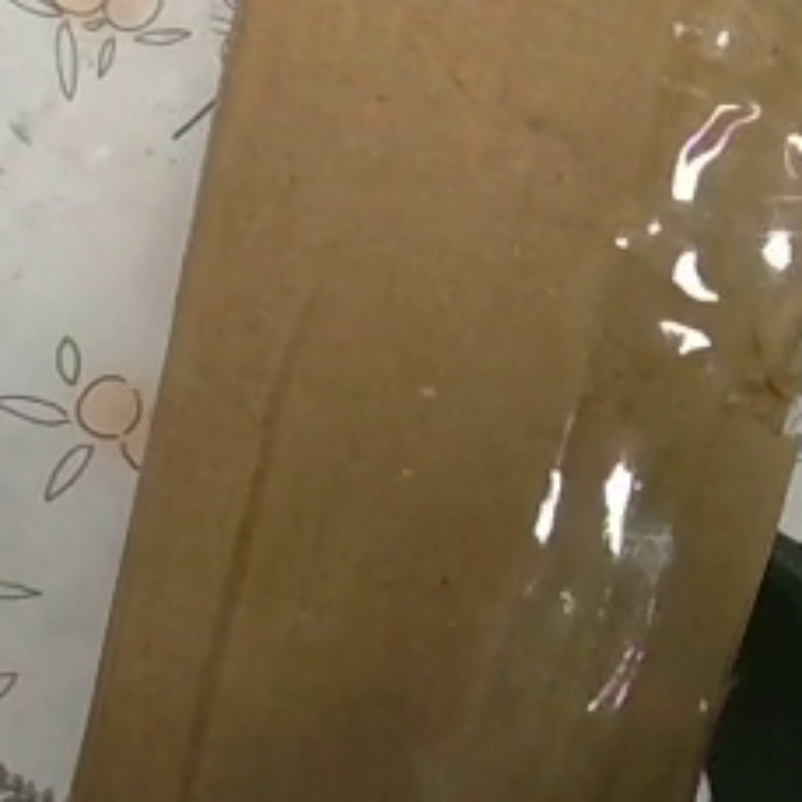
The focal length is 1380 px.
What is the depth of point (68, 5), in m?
0.190
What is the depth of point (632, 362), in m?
0.106
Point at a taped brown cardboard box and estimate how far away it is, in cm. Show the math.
Location: (586, 22)
Opposite edges: (162, 398), (771, 532)
Apparent size = √((771 − 162)² + (532 − 398)²) = 624 px
Actual size ≈ 4.9 cm
Depth = focal length × actual size ÷ apparent size = 1380 × 4.9 ÷ 624 = 10.8 cm
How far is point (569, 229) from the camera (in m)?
0.104
